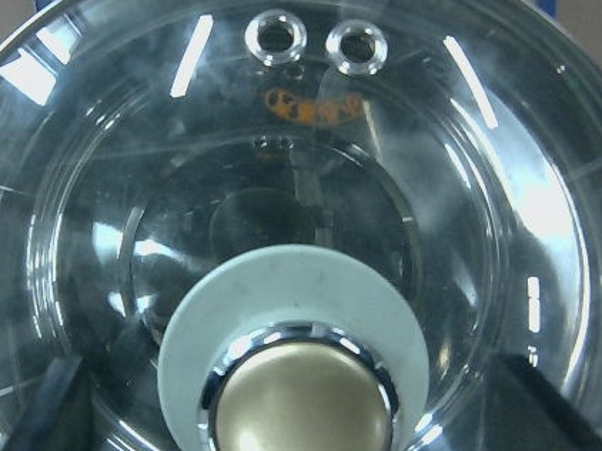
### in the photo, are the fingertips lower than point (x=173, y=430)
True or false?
False.

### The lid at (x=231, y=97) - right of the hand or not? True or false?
False

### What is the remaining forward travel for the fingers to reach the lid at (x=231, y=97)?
Around 0.056 meters to go.

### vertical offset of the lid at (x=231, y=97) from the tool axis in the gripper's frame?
Go 0.064 meters up.

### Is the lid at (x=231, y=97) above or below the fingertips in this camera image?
In the camera image, the lid at (x=231, y=97) is above the fingertips.

